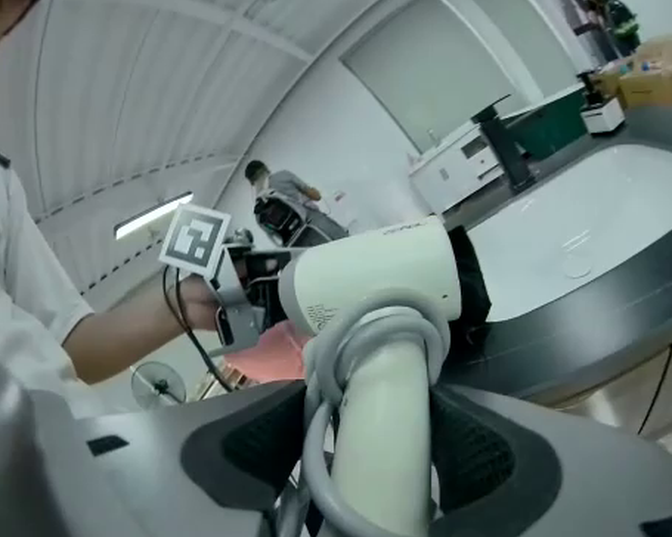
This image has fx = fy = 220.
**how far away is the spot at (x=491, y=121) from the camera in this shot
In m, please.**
0.339

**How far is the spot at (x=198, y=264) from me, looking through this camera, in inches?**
8.1

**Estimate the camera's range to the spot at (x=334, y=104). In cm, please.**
269.9

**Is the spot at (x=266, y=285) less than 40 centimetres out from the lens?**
Yes

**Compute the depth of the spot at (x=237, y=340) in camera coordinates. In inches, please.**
9.1

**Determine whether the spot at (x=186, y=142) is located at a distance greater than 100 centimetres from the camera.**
Yes

